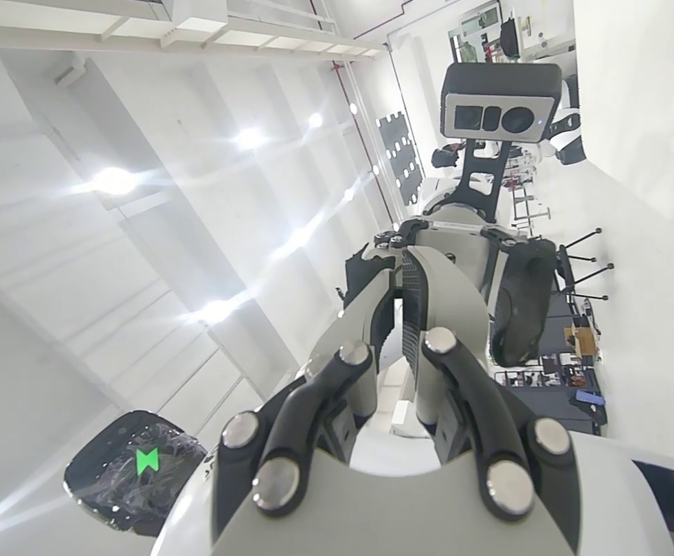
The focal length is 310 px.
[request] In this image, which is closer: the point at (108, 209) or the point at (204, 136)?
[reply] the point at (108, 209)
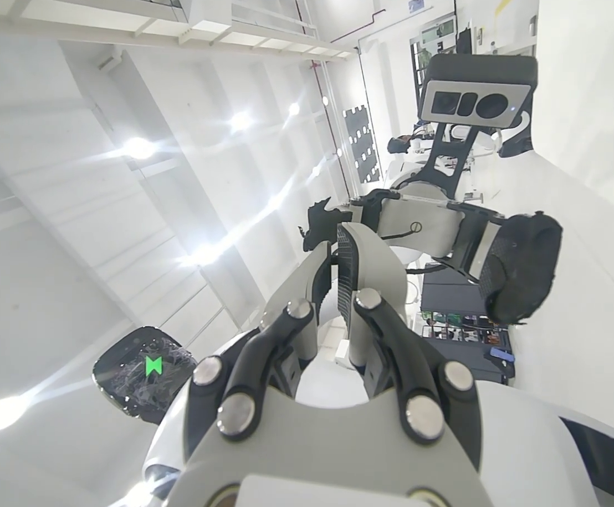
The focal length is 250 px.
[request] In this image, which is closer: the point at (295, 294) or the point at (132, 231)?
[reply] the point at (295, 294)
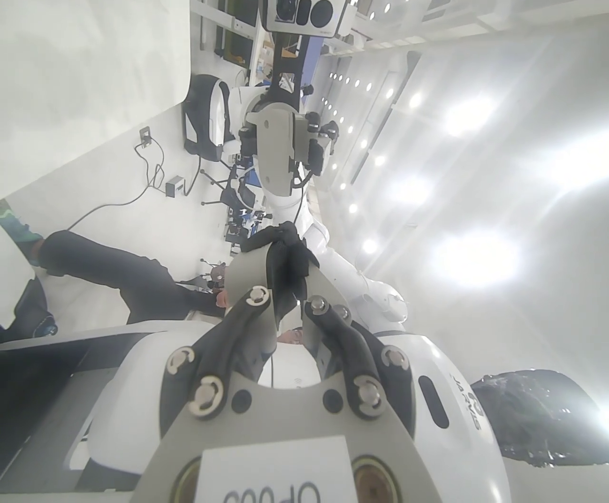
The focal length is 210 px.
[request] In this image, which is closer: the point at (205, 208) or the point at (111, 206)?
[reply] the point at (111, 206)
